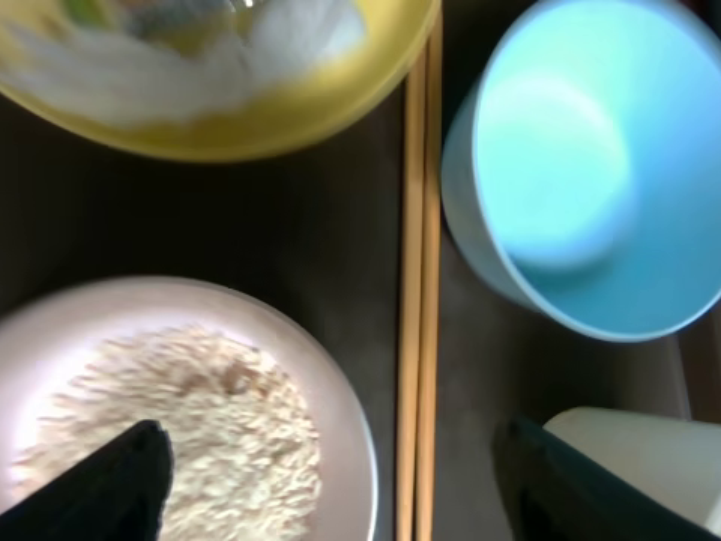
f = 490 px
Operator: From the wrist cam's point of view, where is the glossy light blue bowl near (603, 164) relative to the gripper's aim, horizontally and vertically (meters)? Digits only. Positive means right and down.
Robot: (0.121, -0.021)
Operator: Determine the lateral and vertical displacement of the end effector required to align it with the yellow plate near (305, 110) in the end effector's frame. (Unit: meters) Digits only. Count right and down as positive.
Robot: (-0.007, -0.048)
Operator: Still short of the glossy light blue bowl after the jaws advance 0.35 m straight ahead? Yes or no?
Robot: no
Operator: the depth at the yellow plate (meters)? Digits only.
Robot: 0.168
